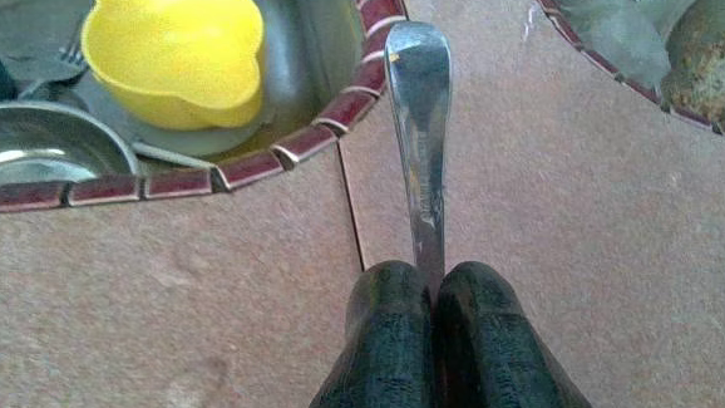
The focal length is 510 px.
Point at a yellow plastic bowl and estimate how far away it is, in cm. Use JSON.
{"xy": [171, 39], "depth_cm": 31.1}
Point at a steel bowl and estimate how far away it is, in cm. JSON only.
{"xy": [40, 139], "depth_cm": 30.4}
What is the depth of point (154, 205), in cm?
14.5
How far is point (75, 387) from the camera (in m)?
0.120
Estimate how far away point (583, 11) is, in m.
0.396
